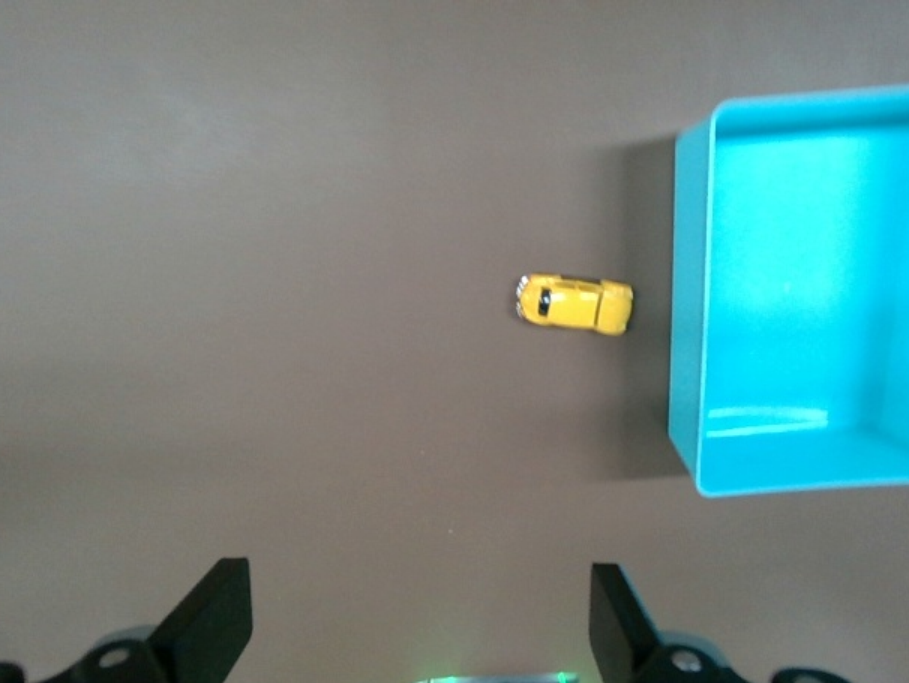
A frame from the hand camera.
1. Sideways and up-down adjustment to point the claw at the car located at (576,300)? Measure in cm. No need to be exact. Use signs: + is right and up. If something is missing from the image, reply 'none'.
12, 7
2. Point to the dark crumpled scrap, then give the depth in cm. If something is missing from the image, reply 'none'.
none
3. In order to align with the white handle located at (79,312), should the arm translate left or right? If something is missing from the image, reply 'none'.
none
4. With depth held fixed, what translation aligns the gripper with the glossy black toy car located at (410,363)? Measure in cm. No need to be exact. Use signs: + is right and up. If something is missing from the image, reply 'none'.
none
